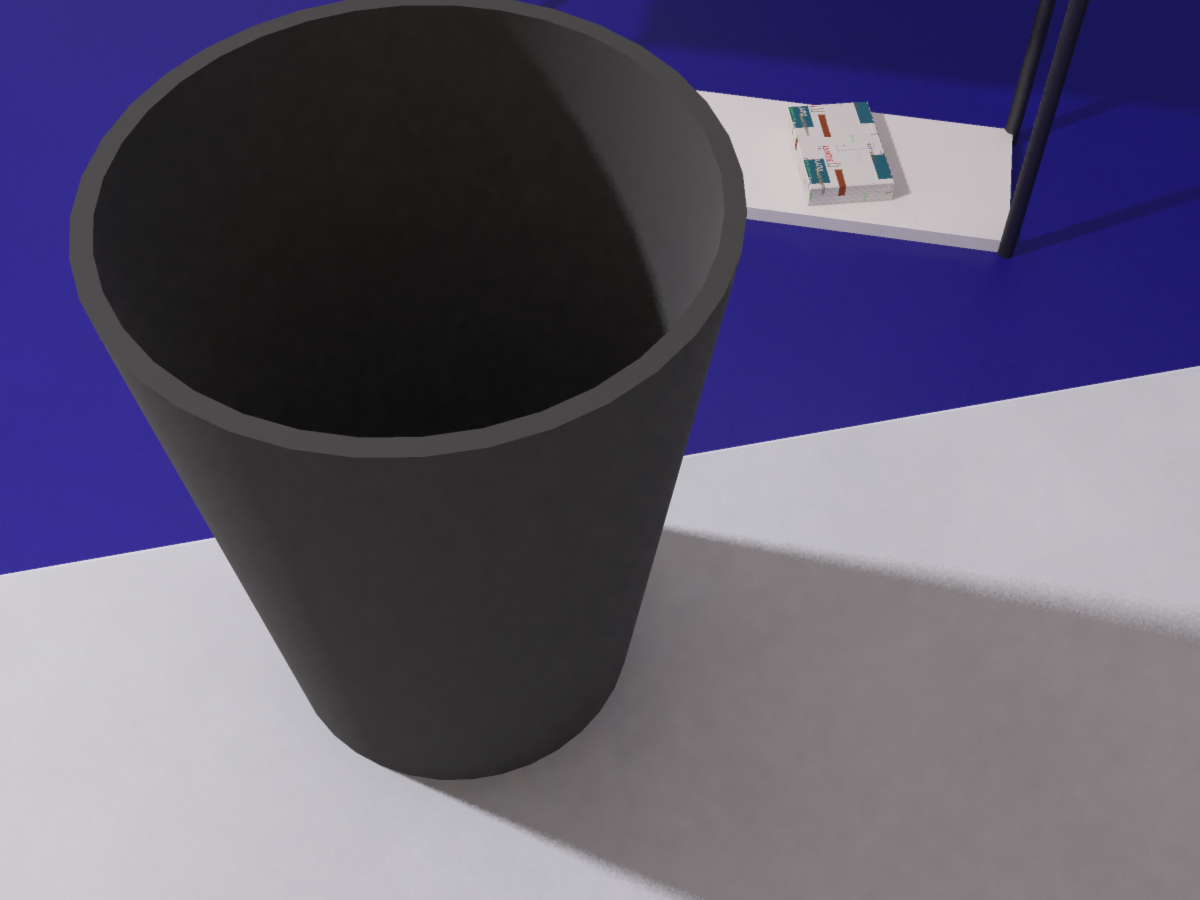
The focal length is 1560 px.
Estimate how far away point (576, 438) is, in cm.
18.8
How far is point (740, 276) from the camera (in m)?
1.39
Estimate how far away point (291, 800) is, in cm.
27.1
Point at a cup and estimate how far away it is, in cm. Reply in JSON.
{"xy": [422, 305], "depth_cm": 27.3}
